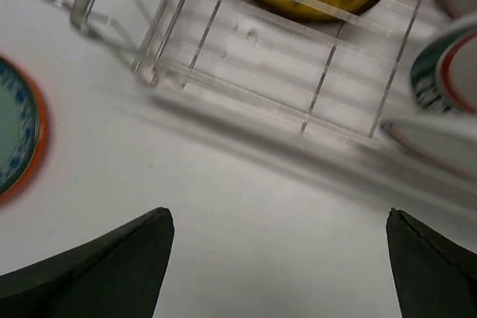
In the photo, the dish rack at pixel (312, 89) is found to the right of the gripper.
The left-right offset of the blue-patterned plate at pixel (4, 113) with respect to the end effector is 10.1in to the left.
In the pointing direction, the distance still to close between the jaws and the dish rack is 8.6in.
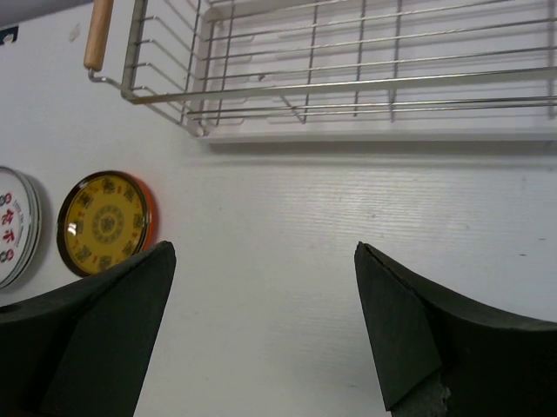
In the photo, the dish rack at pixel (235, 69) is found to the left of the gripper.
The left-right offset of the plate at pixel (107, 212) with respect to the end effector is 9.3in to the left.
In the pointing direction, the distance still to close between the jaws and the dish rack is 13.1in.
